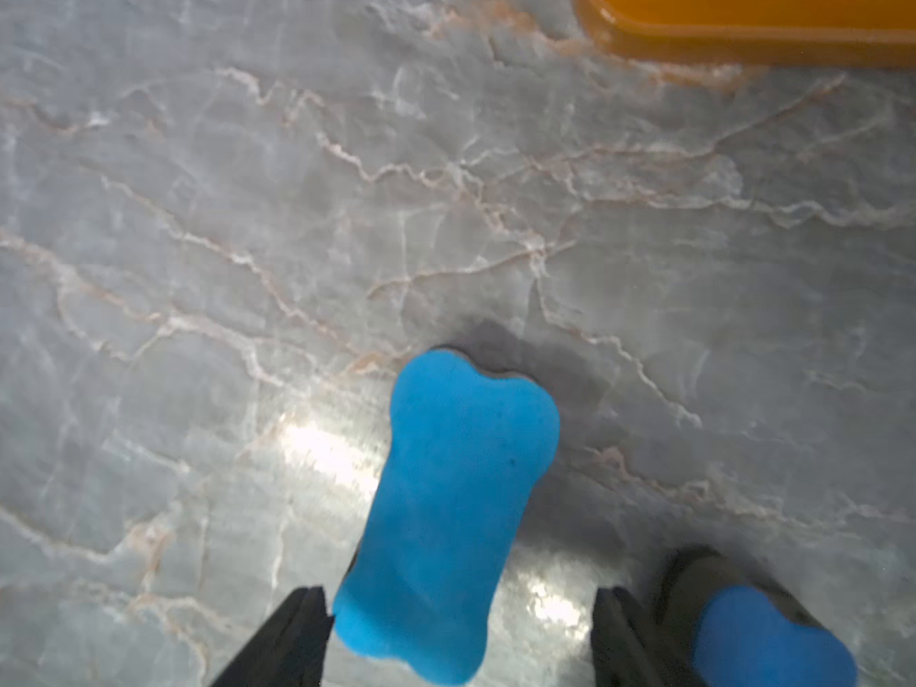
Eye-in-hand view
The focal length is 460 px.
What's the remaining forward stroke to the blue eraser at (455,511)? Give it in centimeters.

1.4 centimeters more.

